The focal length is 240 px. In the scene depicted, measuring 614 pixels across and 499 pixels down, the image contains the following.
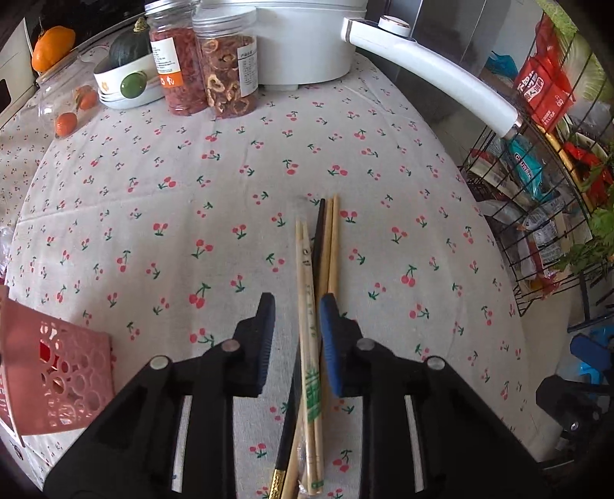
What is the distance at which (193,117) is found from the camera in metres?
0.22

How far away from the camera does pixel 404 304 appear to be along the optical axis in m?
0.15

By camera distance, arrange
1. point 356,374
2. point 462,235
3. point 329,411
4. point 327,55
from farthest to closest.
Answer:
point 327,55 > point 462,235 > point 329,411 > point 356,374

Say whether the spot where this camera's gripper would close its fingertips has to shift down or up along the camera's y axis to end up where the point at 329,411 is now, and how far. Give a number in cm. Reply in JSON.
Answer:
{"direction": "down", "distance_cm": 7.0}

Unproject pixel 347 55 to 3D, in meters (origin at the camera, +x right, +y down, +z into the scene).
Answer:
(0.062, -0.230, 0.220)

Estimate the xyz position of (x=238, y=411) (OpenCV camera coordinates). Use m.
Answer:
(-0.036, 0.103, 0.113)

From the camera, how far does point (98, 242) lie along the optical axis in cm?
15.0

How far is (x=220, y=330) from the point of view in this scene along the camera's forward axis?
0.14m

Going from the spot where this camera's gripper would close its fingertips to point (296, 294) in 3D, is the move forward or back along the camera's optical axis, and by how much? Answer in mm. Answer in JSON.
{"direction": "forward", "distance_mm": 20}

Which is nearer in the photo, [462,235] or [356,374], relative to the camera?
[356,374]

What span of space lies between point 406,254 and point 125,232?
8.88 inches

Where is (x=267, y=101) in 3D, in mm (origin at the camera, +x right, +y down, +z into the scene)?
(-34, -162, 237)

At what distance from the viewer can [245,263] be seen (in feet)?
0.51

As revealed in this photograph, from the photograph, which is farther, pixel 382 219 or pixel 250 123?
pixel 250 123

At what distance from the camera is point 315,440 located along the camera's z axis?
0.10 meters

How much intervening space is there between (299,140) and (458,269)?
7.27 inches

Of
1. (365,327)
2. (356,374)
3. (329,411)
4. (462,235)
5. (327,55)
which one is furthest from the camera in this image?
(327,55)

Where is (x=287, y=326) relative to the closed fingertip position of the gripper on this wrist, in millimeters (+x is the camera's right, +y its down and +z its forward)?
(-5, 18, 10)

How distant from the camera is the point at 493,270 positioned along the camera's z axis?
0.532 ft

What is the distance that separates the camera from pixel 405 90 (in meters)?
0.42

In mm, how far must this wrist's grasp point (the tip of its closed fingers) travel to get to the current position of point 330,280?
32

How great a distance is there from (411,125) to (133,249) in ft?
1.05

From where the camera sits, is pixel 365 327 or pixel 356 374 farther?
pixel 365 327

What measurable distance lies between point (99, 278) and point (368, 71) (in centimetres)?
43.6

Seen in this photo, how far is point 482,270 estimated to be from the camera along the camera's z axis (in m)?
0.16

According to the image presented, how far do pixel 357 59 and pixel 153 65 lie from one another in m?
0.33

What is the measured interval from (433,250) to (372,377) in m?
0.14
